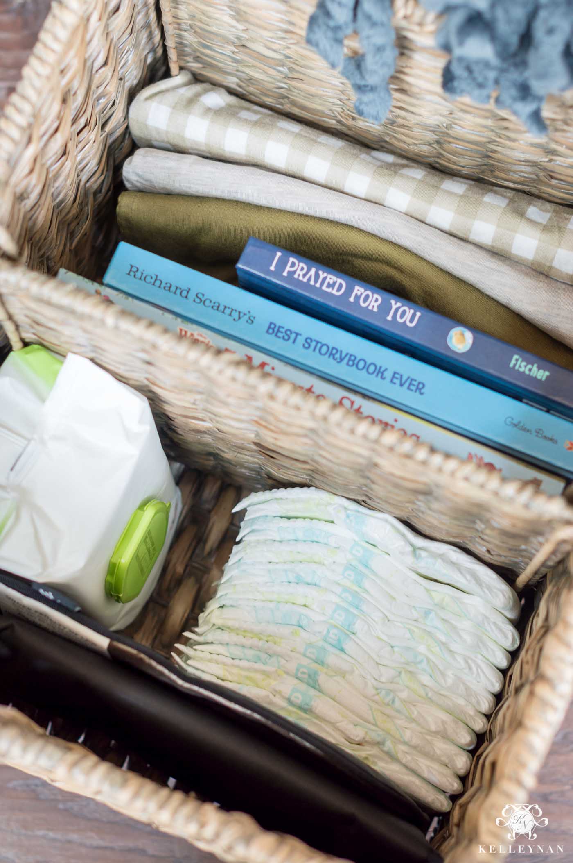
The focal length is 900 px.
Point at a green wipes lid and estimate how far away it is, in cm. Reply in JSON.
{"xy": [137, 550], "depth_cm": 51.0}
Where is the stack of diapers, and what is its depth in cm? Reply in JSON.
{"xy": [361, 636], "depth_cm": 48.8}
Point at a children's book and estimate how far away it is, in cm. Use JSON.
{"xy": [333, 394], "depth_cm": 48.7}
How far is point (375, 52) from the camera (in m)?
0.441
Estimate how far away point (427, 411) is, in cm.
48.4
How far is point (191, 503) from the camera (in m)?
0.631
